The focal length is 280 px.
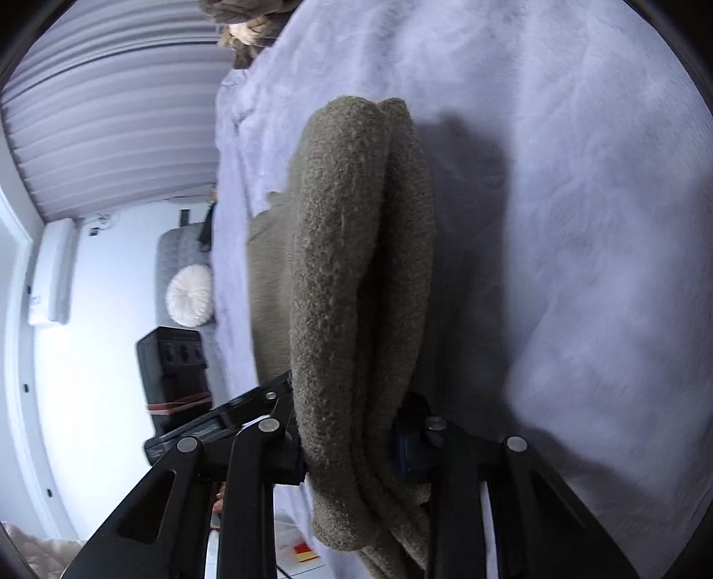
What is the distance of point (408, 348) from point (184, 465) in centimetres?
8.0

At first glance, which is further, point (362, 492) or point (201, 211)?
point (201, 211)

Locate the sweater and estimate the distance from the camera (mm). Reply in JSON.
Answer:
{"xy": [356, 267], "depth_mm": 71}

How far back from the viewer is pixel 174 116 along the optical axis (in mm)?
1107

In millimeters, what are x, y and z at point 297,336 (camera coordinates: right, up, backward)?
(-14, -9, -73)

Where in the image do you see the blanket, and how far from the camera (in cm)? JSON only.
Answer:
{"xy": [556, 222], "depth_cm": 5.6}

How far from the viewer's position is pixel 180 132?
4.060 feet

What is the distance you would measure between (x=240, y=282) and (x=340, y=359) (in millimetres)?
577

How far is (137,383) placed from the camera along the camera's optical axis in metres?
1.336

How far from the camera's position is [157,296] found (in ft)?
4.811

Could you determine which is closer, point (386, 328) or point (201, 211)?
point (386, 328)

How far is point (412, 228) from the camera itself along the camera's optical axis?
8.0 cm

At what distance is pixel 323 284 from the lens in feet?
0.224

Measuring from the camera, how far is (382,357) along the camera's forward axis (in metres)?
0.088

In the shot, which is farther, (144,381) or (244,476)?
(144,381)

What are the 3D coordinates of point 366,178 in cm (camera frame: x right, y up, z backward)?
(0.4, 3.2, -6.5)

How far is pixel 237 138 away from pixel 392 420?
68.1cm

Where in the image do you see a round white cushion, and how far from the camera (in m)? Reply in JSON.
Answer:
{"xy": [190, 293], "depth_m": 1.360}

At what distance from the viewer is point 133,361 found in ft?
4.482

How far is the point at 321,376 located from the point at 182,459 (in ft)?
0.168
